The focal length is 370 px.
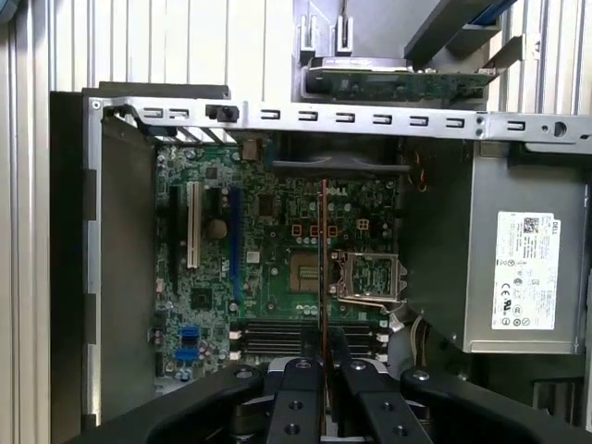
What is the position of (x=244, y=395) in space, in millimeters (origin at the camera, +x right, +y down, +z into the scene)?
(-15, 49, 105)

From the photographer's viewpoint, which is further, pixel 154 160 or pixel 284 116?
pixel 154 160

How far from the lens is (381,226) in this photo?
37.8 cm

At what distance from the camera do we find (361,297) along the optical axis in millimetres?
368

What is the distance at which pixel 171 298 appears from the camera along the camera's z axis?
0.377 metres

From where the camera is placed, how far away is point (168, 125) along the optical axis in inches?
8.44

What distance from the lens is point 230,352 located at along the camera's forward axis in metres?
0.362

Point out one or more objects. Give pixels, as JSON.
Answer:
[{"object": "ram", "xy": [323, 268]}]

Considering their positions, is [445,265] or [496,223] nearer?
[496,223]

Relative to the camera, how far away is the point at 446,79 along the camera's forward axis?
0.312 meters

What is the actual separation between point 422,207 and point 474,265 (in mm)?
96

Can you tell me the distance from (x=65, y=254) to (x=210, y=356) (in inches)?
8.14

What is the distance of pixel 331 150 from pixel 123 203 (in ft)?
0.610

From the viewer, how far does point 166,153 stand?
1.208ft

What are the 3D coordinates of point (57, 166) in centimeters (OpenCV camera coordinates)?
(-14.3, -3.5, 21.6)

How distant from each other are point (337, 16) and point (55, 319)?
0.364m

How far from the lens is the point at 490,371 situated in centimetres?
37.8

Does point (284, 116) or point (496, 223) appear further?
point (496, 223)
